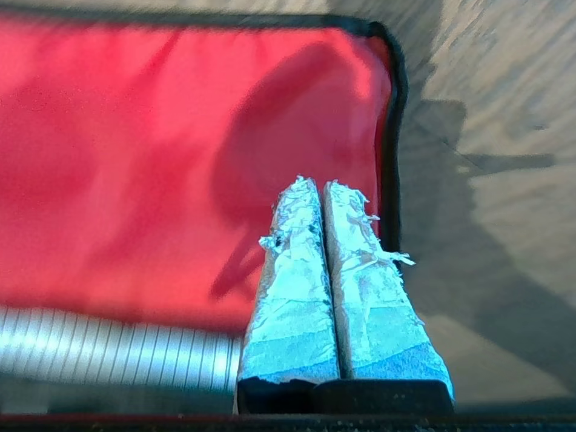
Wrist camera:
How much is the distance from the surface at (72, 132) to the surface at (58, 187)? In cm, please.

About 3.5 cm.

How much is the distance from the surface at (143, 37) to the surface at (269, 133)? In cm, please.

About 10.5 cm.

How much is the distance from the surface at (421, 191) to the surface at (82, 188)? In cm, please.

About 23.4 cm.

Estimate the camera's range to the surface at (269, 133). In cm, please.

About 23.3 cm.

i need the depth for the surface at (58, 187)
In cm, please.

About 22.5 cm.

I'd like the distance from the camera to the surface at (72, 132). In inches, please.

About 9.3 in.

